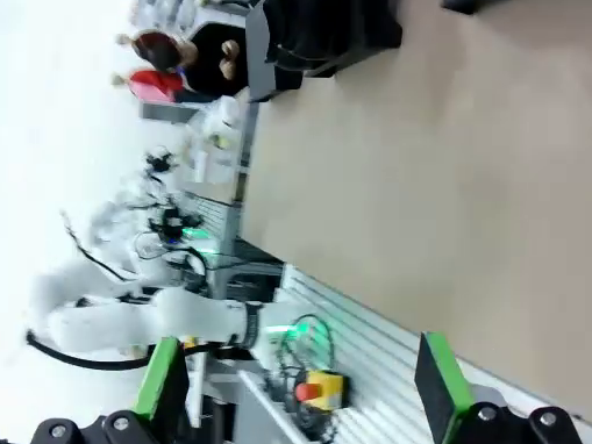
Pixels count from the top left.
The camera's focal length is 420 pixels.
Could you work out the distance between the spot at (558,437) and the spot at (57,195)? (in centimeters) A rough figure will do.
501 cm.
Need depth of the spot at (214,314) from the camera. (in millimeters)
1007 mm.
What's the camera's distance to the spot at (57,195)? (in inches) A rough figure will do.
167 in.
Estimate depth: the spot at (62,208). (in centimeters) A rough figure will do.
427 cm.
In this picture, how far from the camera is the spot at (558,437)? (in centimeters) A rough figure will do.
8 cm.
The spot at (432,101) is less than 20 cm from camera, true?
No.
